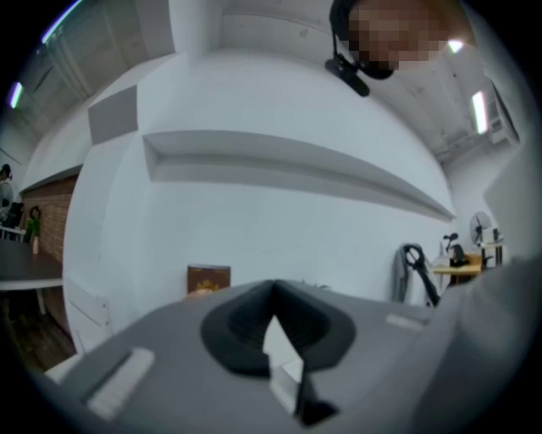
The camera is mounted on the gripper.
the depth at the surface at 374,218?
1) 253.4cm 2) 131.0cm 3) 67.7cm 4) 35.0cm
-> 3)
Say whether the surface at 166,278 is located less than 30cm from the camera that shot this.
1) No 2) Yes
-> 1)
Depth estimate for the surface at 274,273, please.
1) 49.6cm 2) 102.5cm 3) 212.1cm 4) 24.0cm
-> 1)
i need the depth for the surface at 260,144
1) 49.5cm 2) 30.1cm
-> 1)
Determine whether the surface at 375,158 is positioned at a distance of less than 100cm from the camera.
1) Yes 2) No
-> 1)
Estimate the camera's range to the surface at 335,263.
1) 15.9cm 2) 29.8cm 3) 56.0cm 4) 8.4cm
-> 3)
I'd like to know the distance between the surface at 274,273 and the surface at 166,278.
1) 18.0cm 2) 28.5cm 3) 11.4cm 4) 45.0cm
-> 4)
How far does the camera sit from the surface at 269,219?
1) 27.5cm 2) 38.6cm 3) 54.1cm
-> 3)
